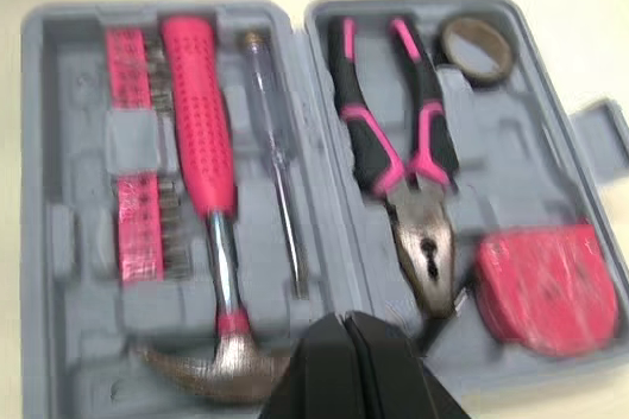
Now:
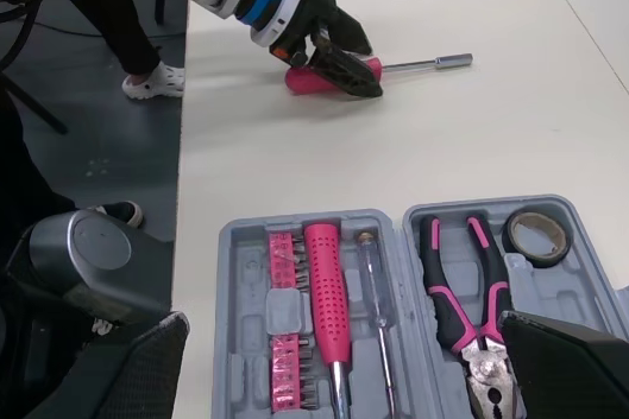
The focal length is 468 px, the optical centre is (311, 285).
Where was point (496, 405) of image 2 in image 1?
[431, 259]
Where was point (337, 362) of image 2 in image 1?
[215, 211]
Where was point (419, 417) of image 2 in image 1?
[332, 279]
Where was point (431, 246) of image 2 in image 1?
[343, 54]
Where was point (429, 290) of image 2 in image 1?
[343, 113]
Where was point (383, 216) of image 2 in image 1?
[277, 10]
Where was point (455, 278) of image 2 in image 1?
[376, 101]
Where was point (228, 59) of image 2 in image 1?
out of view
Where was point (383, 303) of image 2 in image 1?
[280, 131]
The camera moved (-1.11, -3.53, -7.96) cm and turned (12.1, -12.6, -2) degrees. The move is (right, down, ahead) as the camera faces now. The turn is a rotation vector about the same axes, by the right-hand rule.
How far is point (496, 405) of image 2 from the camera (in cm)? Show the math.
Same point in image 1: (431, 259)
Lens distortion: small
Corrected for the turn = (431, 259) rotated by (-12.1, 12.6, 2) degrees = (551, 368)
Shift in x = 551 - 496 = 55 px
Pixels from centre = 551 - 311 = 240 px
Depth = (focal length * move right - pixels from centre * move ahead) / shift = (468 * (-1.11) - 240 * (-7.96)) / 55 = (-519.48 - (-1910.4)) / 55 = 1390.92 / 55 = 25.3 cm
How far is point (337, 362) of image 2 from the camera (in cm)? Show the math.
Same point in image 1: (215, 211)
Lens distortion: small
Corrected for the turn = (215, 211) rotated by (-12.1, 12.6, 2) degrees = (321, 310)
Shift in y = 310 - 362 = -52 px
Pixels from centre = 310 - 285 = 25 px
Depth = (focal length * move down - pixels from centre * move ahead) / shift = (468 * (-3.53) - 25 * (-7.96)) / (-52) = (-1652.04 - (-199)) / (-52) = -1453.04 / (-52) = 27.9 cm
